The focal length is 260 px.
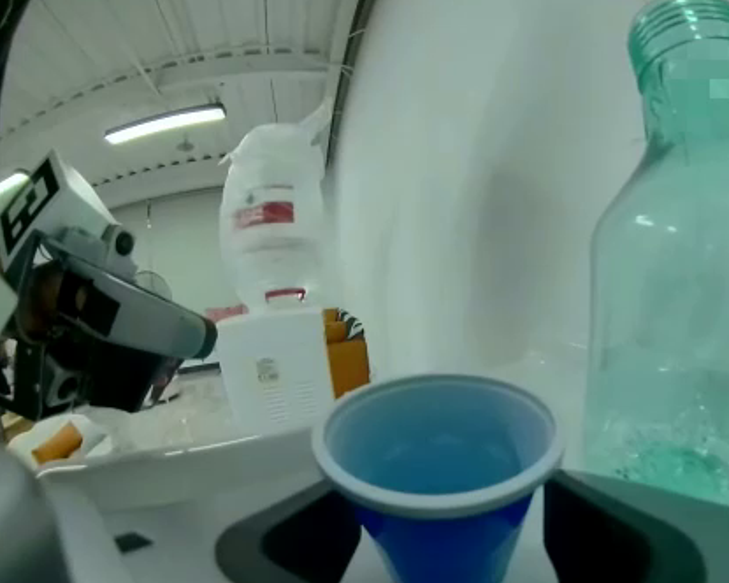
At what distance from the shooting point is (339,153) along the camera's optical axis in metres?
2.741

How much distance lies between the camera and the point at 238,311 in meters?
3.702

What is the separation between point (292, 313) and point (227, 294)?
12.104 feet

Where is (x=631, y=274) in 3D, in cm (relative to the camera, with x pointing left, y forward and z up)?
(-23.3, 16.3, 2.6)

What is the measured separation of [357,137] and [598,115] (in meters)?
1.729

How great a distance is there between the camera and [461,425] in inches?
3.26

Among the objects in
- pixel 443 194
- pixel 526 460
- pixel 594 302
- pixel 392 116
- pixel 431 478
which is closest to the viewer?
pixel 526 460

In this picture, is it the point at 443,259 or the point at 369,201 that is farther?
the point at 369,201

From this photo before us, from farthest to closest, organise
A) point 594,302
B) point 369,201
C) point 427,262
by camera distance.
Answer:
1. point 369,201
2. point 427,262
3. point 594,302

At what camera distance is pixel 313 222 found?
2.522 feet

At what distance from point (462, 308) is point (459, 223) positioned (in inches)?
6.52

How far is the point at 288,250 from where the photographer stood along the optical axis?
73.0 cm

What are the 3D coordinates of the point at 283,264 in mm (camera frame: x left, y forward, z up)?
(213, 728, 73)

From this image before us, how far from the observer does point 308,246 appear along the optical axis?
760 millimetres

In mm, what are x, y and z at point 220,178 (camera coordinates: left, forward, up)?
(2130, 3828, 1651)

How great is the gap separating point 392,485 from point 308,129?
2.736 feet

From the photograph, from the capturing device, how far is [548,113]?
0.822 feet

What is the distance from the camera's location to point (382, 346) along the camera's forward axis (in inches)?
51.07

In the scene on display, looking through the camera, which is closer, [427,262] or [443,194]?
[443,194]

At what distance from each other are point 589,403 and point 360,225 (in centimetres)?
156.0

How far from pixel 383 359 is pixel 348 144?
1721 mm

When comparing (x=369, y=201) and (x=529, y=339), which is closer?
(x=529, y=339)

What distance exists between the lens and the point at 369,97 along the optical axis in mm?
1317
